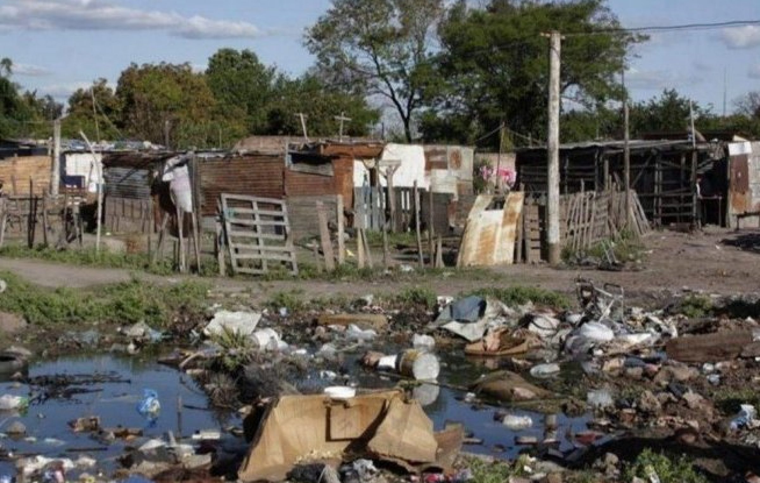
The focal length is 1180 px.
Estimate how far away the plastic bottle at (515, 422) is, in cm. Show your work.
Opposite edges: (501, 421), (533, 423)
Physical size ≈ 28.5 cm
Size in the image = √((533 − 501)² + (423 − 421)²) = 32 px
Distance from the camera = focal length × physical size ÷ size in the image = 1180 × 28.5 ÷ 32 = 1050.9 cm
